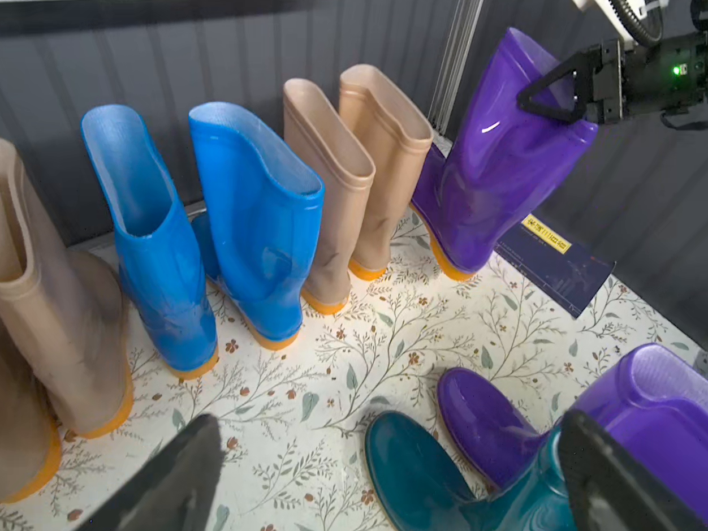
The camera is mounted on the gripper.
### If you were aiming the camera, would you swing it left or right to put the bright blue rain boot at x=163, y=279 dead centre?
left

### If arms enter from the left and right edges of the photo and the nearer arm always does the grasp, should the right arm take the bright blue rain boot at x=163, y=279?
no

### If you packed items into a bag while scanning the picture left to right, would the glossy dark teal rubber boot at x=445, y=522 go in after the wall-side beige boot at x=54, y=291?
yes

### To measure how far the wall-side beige boot at x=54, y=291 is from the gripper, holding the tape's zero end at the wall-side beige boot at x=54, y=291, which way would the tape run as seen from the camera, left or right?
right

